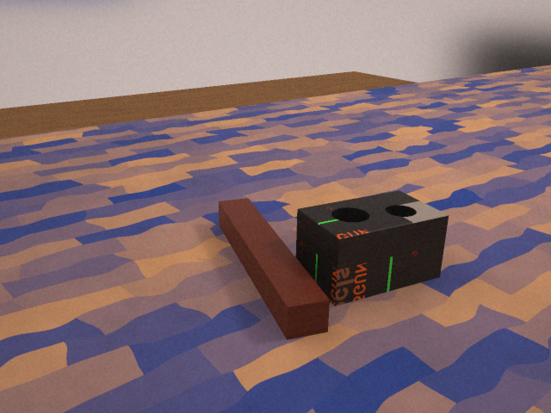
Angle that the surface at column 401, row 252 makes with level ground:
90 deg
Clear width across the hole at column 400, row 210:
1.7 cm
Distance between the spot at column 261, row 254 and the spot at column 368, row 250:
5.9 cm
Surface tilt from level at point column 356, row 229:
1 deg
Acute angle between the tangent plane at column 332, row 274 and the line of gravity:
0 deg
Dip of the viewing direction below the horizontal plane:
22 deg
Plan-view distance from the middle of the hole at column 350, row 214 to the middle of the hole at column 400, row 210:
3.0 cm
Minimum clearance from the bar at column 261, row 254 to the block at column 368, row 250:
0.7 cm
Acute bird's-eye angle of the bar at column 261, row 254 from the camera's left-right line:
71 deg
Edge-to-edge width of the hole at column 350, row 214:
2.1 cm
